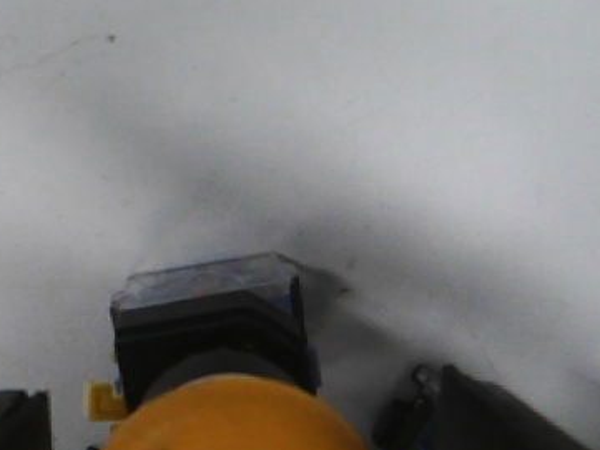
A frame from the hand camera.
Comparing how far the spot at <469, 90> and the spot at <181, 376> are from the camera, the farther is the spot at <469, 90>.
From the look of it, the spot at <575, 206> is one hundred eighty millimetres from the camera.
For the spot at <30, 216> versus the spot at <466, 382>, the deeper object is the spot at <30, 216>.
Measured from the camera, the spot at <248, 19> is one hundred sixty-two millimetres away.
